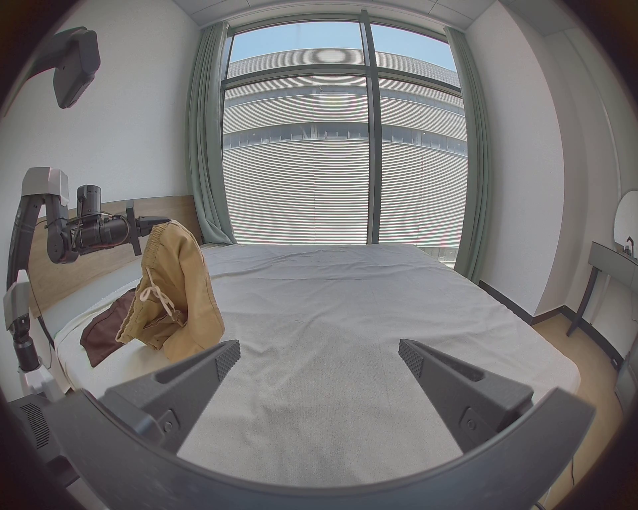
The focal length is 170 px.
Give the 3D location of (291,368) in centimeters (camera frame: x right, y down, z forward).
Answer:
(-6.3, 26.6, 35.9)

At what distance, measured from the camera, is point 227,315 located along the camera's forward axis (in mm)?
541

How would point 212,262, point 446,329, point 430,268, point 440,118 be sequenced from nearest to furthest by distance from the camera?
point 446,329
point 430,268
point 212,262
point 440,118

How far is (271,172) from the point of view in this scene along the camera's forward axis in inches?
55.24

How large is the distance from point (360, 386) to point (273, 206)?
4.823ft

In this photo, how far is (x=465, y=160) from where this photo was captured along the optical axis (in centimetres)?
122.0

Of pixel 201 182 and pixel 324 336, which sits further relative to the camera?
pixel 201 182

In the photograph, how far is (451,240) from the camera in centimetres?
145.7

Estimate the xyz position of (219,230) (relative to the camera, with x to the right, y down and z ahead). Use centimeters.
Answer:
(-88.5, -22.2, 140.0)

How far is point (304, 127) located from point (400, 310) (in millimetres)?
1573

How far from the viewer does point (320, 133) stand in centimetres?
132.3

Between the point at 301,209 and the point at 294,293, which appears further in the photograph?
the point at 301,209

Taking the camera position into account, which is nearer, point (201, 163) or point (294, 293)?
point (294, 293)

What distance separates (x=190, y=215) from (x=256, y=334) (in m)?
1.419

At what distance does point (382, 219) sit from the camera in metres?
1.435

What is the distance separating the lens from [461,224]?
1403 millimetres

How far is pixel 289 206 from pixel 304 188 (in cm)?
20.7

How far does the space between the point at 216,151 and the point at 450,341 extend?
1.875 m

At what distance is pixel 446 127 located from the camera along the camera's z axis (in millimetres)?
1162

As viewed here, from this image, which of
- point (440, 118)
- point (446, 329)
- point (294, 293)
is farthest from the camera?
point (440, 118)

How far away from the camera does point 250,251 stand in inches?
50.40

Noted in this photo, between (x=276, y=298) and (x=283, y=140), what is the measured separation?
4.488 feet

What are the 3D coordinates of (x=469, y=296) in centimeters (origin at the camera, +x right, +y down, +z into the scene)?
(66.1, 18.2, 59.2)
